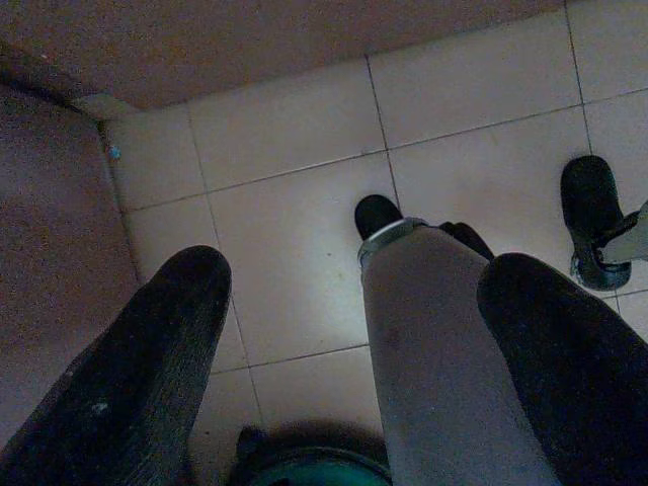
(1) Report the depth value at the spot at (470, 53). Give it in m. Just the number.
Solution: 0.556
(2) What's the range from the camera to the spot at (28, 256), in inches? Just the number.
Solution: 15.8
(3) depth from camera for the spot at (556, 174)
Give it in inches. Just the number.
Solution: 22.4
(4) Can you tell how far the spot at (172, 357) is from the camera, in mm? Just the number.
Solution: 68
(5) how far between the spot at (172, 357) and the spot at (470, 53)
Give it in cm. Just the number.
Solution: 60.4
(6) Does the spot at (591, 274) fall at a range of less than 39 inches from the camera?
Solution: Yes
